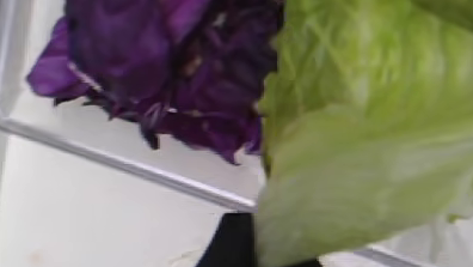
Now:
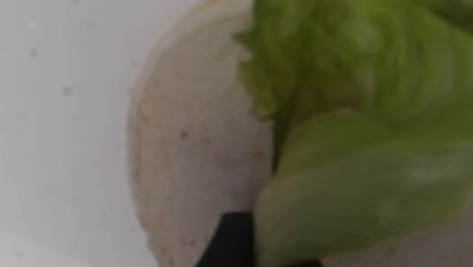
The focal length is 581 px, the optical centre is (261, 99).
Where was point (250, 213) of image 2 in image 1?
on the gripper
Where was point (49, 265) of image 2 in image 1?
out of view
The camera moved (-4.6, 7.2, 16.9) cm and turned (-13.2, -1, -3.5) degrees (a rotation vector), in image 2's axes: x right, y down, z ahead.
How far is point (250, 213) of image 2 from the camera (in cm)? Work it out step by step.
In image 1: it moves with the camera, so can't triangulate
Depth by eye ~ 11.8 cm
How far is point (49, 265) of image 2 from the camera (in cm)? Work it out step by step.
In image 1: out of view, so can't triangulate
Depth by eye ~ 17.4 cm
